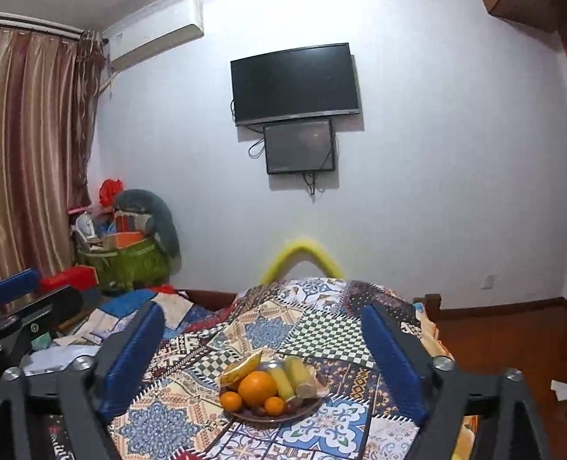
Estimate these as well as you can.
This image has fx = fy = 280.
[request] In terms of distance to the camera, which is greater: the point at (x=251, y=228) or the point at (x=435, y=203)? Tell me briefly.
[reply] The point at (x=251, y=228).
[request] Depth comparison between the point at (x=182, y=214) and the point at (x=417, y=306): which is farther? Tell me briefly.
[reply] The farther one is the point at (x=182, y=214).
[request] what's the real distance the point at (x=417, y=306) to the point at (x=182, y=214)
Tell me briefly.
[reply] My estimate is 1.57 m.
